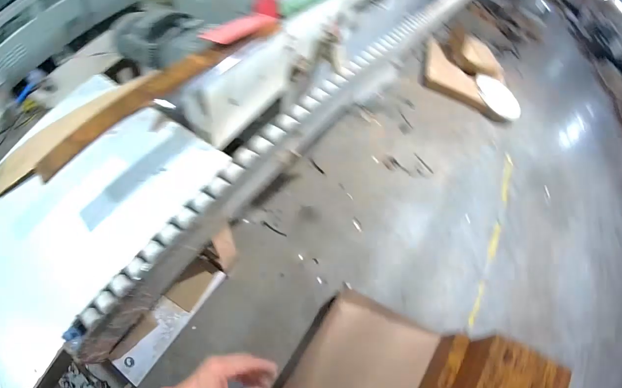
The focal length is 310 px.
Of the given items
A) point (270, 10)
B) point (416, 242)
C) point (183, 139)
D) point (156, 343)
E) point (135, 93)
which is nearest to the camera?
point (135, 93)

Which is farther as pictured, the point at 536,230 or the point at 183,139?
the point at 536,230

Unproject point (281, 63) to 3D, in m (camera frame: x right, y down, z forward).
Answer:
(-0.104, -0.473, 1.032)

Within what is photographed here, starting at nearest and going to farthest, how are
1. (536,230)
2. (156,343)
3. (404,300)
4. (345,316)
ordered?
(156,343) < (345,316) < (404,300) < (536,230)

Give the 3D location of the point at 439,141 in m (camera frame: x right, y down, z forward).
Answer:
(0.915, -0.375, 2.016)

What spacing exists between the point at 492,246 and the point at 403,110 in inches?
44.54

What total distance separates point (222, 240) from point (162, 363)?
652 mm

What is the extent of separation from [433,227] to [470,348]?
76.9 cm

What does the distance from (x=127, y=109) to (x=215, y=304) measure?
0.903m

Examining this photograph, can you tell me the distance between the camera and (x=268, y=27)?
79.8 centimetres

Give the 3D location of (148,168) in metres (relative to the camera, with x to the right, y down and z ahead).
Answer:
(-0.396, -0.064, 0.670)

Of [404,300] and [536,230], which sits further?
[536,230]

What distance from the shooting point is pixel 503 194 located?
184.1cm

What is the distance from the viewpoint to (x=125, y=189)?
0.630 m

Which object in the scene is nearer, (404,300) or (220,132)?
(220,132)

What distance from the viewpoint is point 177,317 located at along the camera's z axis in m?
1.028

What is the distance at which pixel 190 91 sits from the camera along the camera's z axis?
70.9 centimetres

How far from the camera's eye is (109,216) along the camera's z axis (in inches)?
22.96

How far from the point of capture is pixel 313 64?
1.243m

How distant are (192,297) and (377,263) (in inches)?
34.63

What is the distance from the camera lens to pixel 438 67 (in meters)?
2.375

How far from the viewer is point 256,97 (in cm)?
99.4

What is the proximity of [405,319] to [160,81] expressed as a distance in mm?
1290
